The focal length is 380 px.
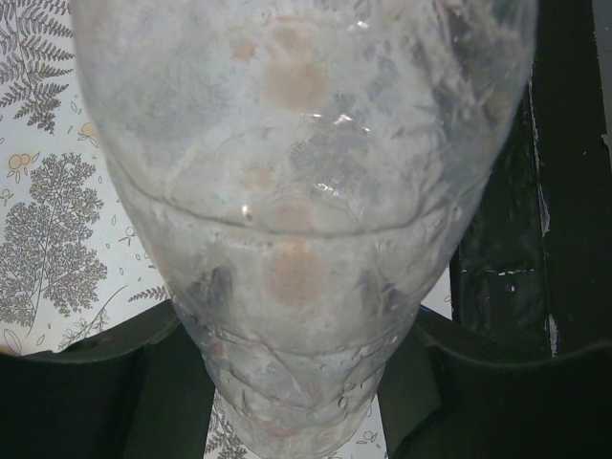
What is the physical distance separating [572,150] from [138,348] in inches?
12.97

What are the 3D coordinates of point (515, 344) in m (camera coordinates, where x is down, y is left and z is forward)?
(0.081, -0.157, 0.269)

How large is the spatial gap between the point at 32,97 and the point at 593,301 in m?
0.45

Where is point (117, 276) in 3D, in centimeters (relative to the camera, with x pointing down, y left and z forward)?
(3.2, 13.2, 27.2)

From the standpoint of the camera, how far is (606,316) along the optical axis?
0.882 ft

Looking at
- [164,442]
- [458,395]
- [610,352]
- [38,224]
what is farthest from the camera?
[38,224]

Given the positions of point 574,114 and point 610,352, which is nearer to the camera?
point 610,352

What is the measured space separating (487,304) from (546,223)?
0.07 metres

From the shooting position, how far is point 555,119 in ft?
0.93

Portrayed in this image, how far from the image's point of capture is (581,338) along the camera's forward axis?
0.877 feet

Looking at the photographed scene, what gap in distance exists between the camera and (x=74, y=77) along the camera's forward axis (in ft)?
0.94

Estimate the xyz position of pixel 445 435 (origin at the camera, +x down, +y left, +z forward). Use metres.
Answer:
(0.038, -0.028, 0.070)

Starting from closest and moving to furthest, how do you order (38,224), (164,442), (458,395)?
(458,395), (164,442), (38,224)

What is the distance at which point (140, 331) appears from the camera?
0.08 meters

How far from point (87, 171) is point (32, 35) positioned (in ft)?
0.40

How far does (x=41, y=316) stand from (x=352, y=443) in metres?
0.24

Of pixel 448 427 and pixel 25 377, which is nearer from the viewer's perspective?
pixel 25 377

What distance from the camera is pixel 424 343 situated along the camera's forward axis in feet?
0.26

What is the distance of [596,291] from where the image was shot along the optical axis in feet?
0.89

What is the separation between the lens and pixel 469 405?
0.197 ft

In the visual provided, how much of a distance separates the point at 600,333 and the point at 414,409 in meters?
0.27

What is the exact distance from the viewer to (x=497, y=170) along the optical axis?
28.3 cm

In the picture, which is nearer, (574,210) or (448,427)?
(448,427)
